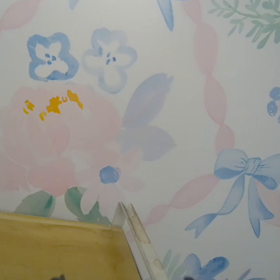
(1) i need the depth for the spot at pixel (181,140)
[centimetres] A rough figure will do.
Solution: 40 centimetres
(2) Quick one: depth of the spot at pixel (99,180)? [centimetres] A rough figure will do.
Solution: 38 centimetres
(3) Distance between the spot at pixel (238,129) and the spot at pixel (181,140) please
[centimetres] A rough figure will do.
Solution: 10 centimetres
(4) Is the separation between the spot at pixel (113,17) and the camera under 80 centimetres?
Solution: Yes
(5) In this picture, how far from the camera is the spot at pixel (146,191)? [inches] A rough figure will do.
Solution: 16 inches
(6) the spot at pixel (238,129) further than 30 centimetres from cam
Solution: Yes
